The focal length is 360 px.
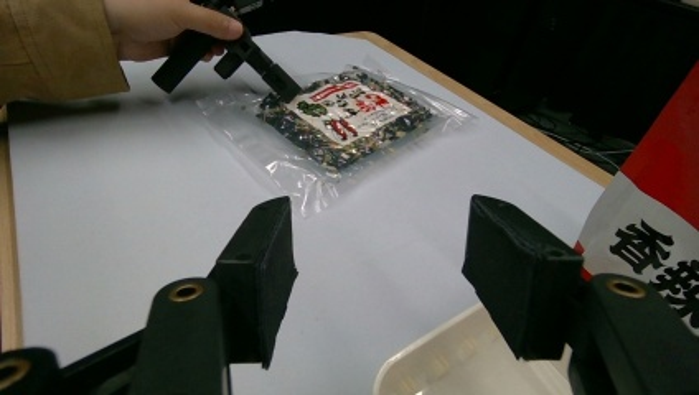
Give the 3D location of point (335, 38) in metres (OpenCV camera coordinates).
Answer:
(-0.023, -0.277, 0.622)

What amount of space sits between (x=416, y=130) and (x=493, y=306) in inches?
14.32

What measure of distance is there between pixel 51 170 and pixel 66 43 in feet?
0.381

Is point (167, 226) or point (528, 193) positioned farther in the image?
point (528, 193)

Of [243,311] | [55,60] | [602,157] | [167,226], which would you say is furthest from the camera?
[602,157]

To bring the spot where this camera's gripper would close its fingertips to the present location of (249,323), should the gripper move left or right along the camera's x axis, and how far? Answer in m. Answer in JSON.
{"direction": "left", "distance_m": 0.028}

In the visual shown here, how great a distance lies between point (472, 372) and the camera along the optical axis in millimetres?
222

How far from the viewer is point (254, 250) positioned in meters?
0.072

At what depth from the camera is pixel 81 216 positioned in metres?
0.277

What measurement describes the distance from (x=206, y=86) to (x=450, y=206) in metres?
0.328

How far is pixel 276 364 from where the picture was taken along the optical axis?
0.704 ft

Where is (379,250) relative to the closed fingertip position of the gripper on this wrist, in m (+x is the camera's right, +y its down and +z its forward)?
(0.016, 0.037, 0.177)

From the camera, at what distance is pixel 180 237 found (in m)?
0.273

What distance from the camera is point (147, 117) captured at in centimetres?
38.2

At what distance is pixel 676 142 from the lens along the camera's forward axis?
0.169 m

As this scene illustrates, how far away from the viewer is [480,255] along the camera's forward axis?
90 mm

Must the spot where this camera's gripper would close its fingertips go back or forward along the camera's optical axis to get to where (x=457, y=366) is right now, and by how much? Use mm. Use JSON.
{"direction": "forward", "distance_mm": 110}

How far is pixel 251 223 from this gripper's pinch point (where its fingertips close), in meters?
0.042

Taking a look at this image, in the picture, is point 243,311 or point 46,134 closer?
point 243,311

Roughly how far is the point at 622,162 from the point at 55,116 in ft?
7.019

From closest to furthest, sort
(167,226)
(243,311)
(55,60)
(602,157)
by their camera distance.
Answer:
(243,311) → (167,226) → (55,60) → (602,157)

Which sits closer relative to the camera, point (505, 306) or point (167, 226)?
point (505, 306)

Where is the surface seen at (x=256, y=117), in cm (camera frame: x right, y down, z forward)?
(-10.1, -8.7, 39.1)

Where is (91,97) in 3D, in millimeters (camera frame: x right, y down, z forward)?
(-286, -111, 396)

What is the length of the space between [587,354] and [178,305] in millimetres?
74

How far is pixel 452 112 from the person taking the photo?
47.5cm

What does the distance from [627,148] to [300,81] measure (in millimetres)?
2029
